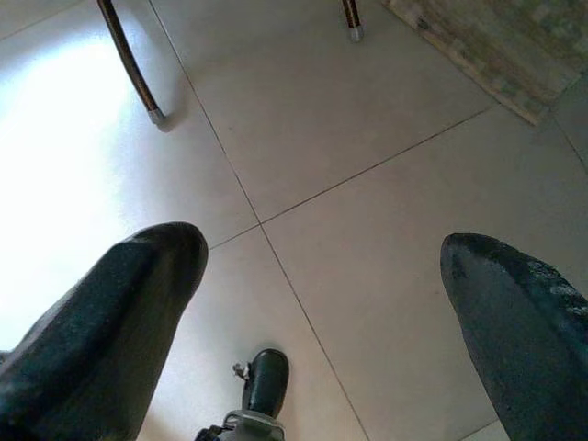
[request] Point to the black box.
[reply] This photo doesn't show any black box.
